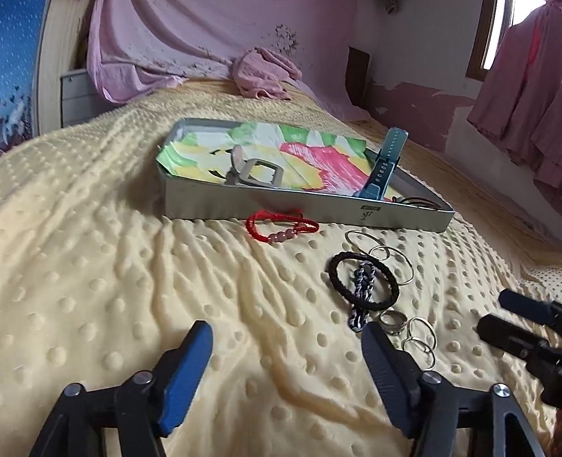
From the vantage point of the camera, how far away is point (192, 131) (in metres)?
0.373

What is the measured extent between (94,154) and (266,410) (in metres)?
0.305

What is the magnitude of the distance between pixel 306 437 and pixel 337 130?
74.6 cm

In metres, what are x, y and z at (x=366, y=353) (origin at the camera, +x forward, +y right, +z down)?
(0.102, 0.038, 0.054)

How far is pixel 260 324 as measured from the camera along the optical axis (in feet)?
0.457

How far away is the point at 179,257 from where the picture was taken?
156mm

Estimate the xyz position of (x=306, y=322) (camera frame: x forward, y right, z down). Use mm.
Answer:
(147, 15, 55)

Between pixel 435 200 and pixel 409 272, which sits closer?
pixel 409 272

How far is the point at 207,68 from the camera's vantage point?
1.120 metres

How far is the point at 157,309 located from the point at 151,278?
0.023 metres

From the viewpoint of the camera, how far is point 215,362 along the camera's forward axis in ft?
0.367

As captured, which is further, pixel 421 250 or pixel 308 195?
pixel 421 250

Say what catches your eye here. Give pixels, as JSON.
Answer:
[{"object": "small rings", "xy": [413, 334]}]

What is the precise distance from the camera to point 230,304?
5.57 inches

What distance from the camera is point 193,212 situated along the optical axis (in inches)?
7.64

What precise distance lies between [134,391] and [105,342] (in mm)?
53

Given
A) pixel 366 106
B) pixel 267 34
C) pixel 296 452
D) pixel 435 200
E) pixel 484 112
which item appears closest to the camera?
pixel 296 452

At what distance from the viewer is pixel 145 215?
0.185m
